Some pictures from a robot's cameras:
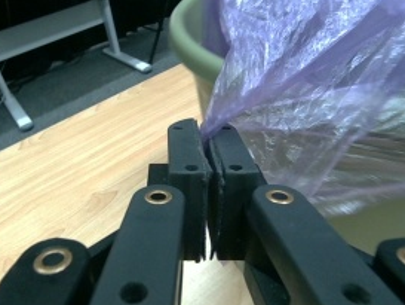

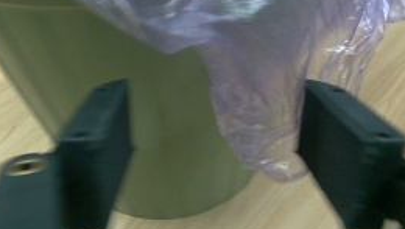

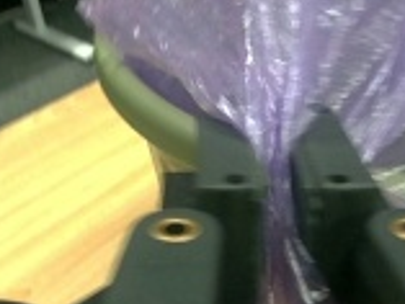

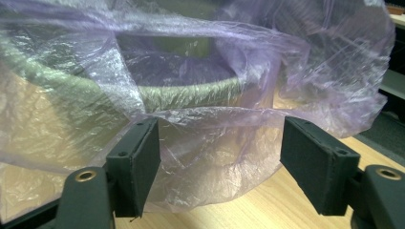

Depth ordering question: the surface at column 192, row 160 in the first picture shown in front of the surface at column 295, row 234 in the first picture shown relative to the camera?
No

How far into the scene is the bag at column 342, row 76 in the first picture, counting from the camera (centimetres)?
Roughly 10.3 cm

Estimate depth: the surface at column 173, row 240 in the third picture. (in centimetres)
Roughly 7.3 cm

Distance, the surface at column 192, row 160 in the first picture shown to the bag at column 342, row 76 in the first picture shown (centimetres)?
Roughly 5.4 cm

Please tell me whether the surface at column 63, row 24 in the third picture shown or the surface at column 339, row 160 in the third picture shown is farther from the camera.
The surface at column 63, row 24 in the third picture shown

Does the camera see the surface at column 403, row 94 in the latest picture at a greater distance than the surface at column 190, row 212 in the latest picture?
Yes

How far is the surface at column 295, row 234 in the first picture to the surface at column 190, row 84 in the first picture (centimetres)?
Roughly 47.4 cm

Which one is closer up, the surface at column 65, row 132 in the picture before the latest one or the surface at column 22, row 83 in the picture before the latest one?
The surface at column 65, row 132 in the picture before the latest one

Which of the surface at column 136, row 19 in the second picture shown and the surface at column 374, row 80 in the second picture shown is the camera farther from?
The surface at column 374, row 80 in the second picture shown

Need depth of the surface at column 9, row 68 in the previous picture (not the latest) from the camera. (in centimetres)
Roughly 197.3 cm

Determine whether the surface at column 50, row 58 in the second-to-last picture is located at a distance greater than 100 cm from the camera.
Yes

